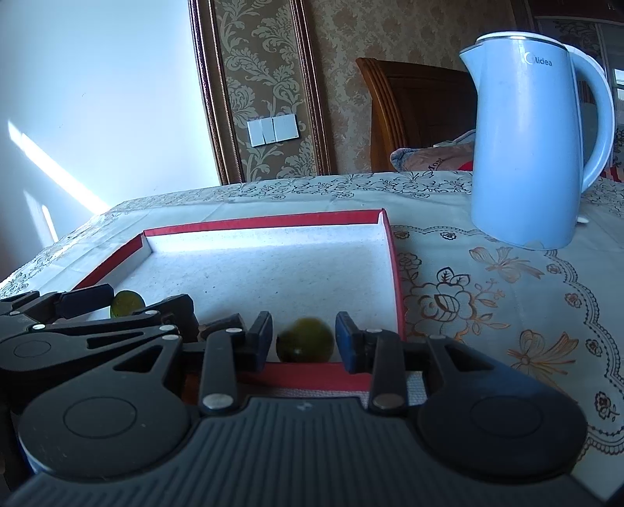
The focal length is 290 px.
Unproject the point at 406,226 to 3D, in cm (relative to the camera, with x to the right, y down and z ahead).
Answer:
(12.3, -2.5, 33.0)

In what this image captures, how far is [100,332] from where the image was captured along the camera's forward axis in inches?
4.15

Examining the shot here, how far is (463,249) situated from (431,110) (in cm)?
115.7

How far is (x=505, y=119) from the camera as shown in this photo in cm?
22.5

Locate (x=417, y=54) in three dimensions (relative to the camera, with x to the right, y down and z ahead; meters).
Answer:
(0.571, -0.964, 1.137)

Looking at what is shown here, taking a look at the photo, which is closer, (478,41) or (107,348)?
(107,348)

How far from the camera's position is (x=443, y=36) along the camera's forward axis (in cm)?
116.8

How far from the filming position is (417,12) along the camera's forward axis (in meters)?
1.06

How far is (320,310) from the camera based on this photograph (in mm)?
219

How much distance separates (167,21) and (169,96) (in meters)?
0.29

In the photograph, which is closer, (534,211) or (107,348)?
(107,348)

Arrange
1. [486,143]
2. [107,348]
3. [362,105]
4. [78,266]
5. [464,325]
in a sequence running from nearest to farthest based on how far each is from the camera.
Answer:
[107,348] < [464,325] < [486,143] < [78,266] < [362,105]

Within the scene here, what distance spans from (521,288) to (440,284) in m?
0.07

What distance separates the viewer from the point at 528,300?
178 mm

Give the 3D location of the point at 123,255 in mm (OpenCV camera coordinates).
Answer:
(-231, 11, 323)

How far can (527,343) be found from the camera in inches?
5.72

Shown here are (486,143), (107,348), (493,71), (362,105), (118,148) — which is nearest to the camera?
(107,348)

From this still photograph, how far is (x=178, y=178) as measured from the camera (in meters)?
0.92

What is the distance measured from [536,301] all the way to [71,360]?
0.942 feet

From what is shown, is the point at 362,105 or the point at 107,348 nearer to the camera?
the point at 107,348

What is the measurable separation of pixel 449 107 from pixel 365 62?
0.51 metres

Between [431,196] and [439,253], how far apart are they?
0.17 meters

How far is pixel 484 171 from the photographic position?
27.4cm
